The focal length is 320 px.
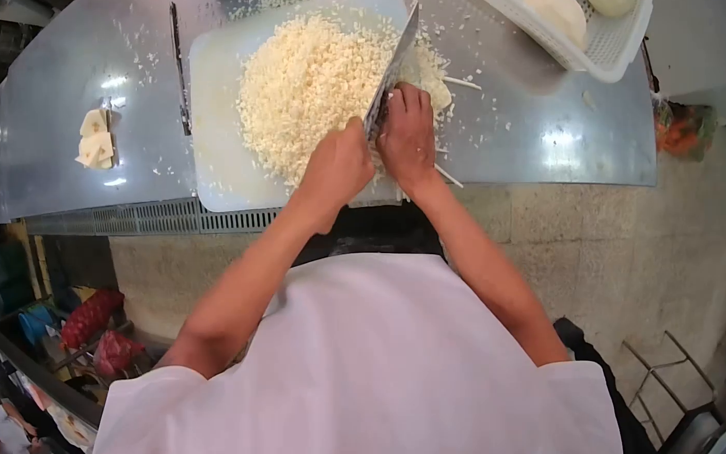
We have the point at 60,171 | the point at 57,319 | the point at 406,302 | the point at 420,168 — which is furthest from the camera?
the point at 57,319

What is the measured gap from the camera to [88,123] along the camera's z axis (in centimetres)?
49.6

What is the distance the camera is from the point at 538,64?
0.430m

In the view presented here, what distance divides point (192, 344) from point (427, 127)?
1.268 ft

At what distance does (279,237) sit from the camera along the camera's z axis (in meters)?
0.342

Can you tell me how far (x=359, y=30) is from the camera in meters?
0.422

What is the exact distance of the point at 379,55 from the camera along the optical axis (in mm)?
426

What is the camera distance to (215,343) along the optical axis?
12.73 inches

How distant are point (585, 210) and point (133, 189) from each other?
1.776m

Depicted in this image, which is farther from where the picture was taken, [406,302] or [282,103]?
[282,103]

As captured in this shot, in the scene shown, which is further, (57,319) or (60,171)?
(57,319)

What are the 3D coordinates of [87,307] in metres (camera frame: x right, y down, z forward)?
(-1.934, 0.590, 1.567)

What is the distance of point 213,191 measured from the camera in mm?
505

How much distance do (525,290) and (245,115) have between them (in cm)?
48.1

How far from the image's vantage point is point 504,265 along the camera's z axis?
0.369 m

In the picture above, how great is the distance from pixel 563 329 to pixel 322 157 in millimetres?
1730

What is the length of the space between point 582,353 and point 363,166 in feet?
5.491

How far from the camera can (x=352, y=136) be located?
1.146ft

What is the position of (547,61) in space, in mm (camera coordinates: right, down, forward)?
(329, -281, 425)

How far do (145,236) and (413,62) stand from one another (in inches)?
70.67

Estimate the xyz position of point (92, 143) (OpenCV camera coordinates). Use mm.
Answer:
(-620, -199, 519)

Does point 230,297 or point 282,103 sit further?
point 282,103

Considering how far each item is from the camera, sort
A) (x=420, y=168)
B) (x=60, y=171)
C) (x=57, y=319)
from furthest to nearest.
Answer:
1. (x=57, y=319)
2. (x=60, y=171)
3. (x=420, y=168)
